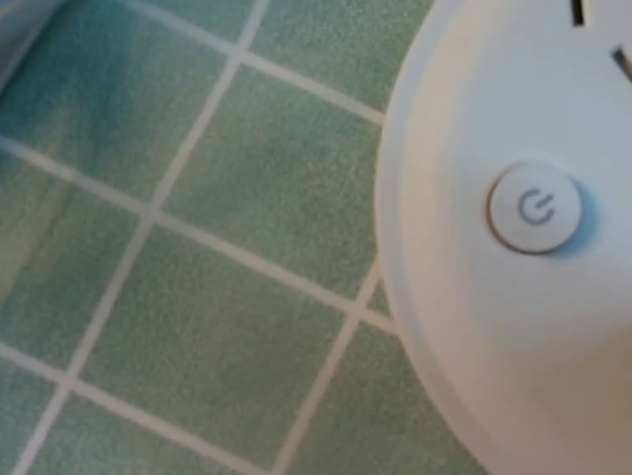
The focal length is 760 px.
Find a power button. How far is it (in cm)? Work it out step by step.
Position in the image: (533, 208)
Edge pixels: (488, 208), (581, 208)
Span in the image = 581 - 488 = 93 px
Physical span: about 1.5 cm
Depth = focal length * physical span / span in the image = 760 * 1.5 / 93 = 12.3 cm
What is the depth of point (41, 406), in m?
0.159
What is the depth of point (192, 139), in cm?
16.2
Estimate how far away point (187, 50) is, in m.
0.163
